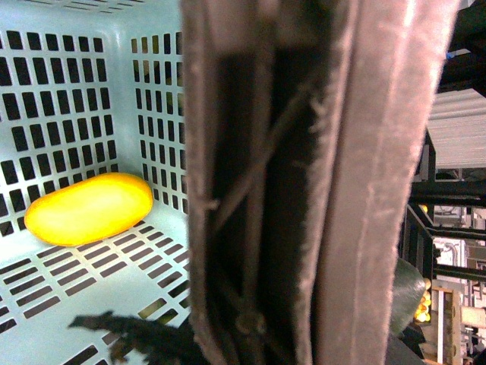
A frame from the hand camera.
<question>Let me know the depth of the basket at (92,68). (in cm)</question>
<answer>28.1 cm</answer>
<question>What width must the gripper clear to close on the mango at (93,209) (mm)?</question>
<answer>57 mm</answer>
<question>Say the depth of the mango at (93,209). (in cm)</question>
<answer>27.6 cm</answer>
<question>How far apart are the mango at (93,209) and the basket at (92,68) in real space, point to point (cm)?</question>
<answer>13.2 cm</answer>
